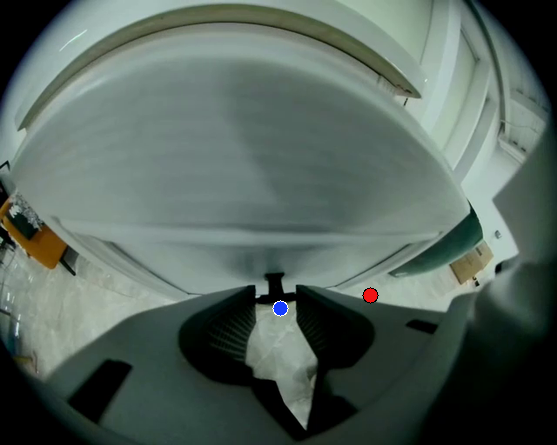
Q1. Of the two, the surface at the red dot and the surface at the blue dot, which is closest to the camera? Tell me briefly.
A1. the surface at the blue dot

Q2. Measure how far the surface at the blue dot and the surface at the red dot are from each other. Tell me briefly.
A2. I'd say 53.7 centimeters.

